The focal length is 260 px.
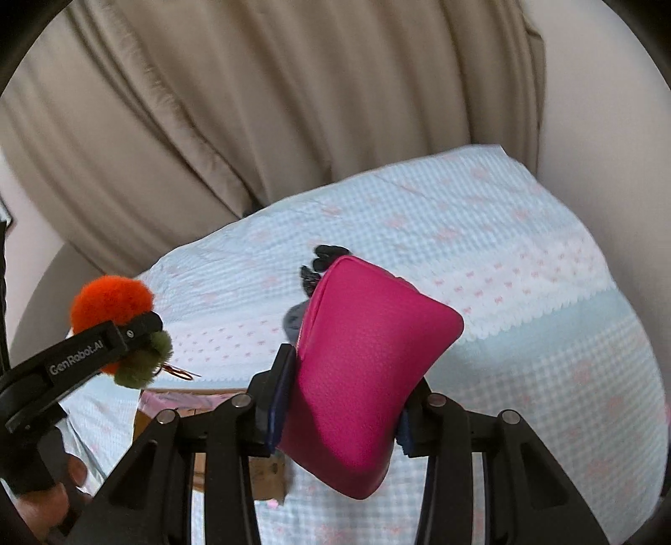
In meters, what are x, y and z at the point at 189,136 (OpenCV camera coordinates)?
(-0.439, -0.450, 0.585)

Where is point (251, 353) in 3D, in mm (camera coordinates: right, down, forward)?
(-174, 139, 501)

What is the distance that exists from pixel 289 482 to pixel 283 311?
0.341 metres

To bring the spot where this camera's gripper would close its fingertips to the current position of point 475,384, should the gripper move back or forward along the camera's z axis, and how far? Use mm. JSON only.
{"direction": "forward", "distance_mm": 190}

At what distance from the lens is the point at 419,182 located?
57.7 cm

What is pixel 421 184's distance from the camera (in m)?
0.575

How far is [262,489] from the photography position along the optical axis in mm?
248

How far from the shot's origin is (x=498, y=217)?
0.468 m

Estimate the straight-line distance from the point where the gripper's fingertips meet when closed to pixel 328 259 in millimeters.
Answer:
425

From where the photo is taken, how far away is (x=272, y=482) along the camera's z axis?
0.273 meters

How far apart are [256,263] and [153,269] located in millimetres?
606

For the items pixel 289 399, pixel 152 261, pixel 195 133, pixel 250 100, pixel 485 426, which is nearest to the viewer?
pixel 485 426

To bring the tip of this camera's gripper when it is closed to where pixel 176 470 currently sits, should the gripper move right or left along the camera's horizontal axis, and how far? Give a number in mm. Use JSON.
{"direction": "left", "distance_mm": 44}

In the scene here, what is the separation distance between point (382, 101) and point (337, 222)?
15.77 inches

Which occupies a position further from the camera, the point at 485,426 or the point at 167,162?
the point at 167,162

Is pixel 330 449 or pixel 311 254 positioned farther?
pixel 311 254

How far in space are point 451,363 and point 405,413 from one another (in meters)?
0.327

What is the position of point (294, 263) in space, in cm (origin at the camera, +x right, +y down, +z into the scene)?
(-9.7, -5.6, 60.7)

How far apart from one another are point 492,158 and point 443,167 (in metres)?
0.158

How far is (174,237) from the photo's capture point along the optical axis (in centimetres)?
93.0

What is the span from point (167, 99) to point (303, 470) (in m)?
0.952

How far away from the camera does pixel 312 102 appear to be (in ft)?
2.006

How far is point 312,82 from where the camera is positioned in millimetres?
544

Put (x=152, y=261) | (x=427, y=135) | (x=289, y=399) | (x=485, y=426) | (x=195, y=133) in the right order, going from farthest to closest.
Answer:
(x=152, y=261), (x=427, y=135), (x=195, y=133), (x=289, y=399), (x=485, y=426)

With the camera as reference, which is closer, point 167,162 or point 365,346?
point 365,346

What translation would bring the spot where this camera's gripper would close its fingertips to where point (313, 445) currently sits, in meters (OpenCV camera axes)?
(-0.009, 0.020, -0.050)

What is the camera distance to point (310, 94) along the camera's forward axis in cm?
58.4
